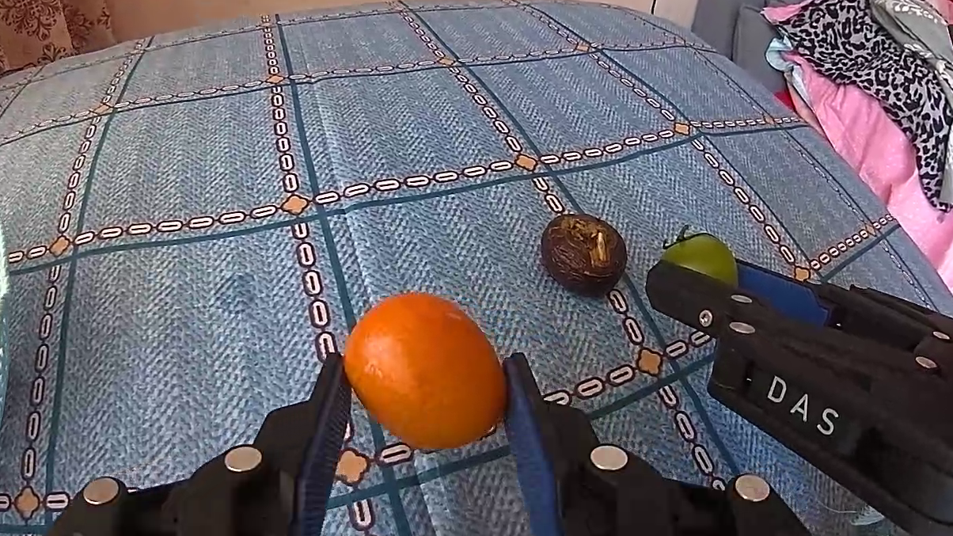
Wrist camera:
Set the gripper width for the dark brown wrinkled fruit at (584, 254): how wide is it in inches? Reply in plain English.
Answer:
The dark brown wrinkled fruit at (584, 254): about 1.6 inches.
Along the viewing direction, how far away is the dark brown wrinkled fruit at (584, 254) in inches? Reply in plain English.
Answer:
About 7.8 inches.
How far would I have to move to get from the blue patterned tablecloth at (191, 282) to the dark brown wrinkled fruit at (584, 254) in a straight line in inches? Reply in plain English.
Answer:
6.7 inches
